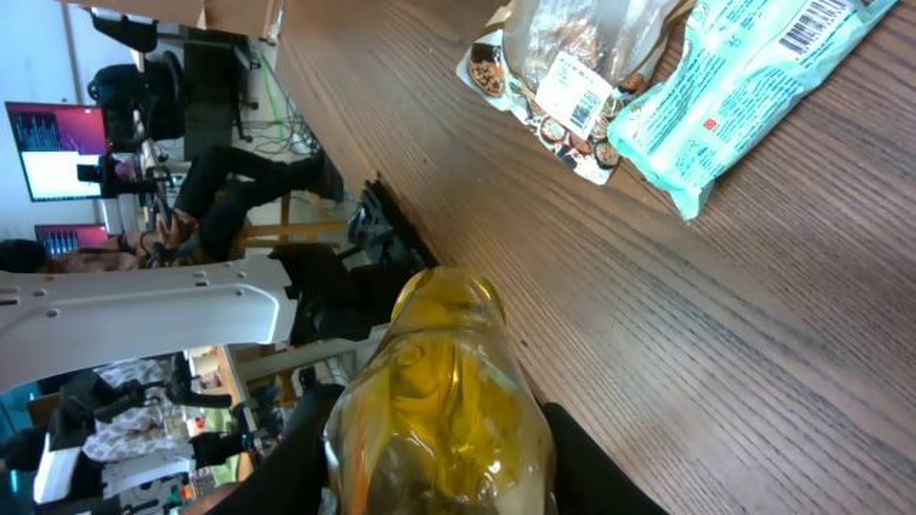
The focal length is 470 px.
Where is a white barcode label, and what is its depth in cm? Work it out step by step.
Location: (574, 90)
Edge pixels: (557, 119), (589, 70)
Span in the image = √((589 − 557)² + (119 − 70)²) = 59 px
Actual span ≈ 3.7 cm
Depth = focal length × actual span ÷ span in the image = 470 × 3.7 ÷ 59 = 29.5 cm
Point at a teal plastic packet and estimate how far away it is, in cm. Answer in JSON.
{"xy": [765, 45], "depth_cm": 22.3}
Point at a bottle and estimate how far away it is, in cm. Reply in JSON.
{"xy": [440, 442], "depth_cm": 6.8}
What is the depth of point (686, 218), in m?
0.269
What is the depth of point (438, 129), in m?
0.475
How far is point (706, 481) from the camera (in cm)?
29.5
